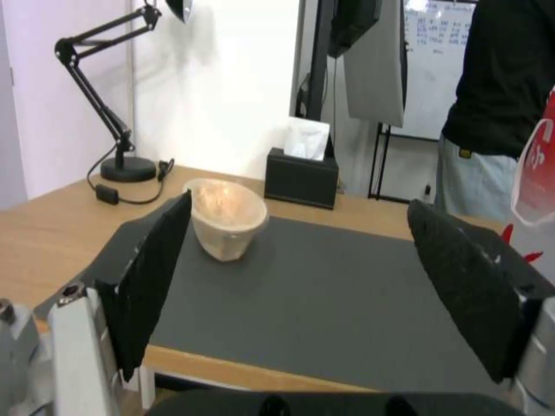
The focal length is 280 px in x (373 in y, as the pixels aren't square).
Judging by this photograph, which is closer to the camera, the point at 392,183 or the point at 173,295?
the point at 173,295

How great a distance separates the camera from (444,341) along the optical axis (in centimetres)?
38.6

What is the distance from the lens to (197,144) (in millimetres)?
962

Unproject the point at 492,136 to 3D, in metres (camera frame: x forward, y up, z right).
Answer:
(1.152, 0.230, 0.898)

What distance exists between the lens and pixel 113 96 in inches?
36.44

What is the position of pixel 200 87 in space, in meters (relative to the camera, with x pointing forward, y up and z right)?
(0.920, 0.301, -0.247)

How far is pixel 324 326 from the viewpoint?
38.7 centimetres

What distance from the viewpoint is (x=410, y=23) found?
2.553m

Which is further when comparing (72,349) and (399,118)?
(399,118)

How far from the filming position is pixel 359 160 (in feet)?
10.465

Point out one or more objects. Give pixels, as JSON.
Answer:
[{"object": "bowl", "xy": [226, 222]}]

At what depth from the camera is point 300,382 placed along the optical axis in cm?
31.6

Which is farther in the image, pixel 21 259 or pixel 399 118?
pixel 399 118

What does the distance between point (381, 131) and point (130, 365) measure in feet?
9.955

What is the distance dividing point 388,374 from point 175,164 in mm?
852

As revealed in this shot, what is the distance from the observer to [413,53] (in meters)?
2.612

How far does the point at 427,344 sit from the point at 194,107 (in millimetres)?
832

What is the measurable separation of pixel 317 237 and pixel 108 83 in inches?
30.97
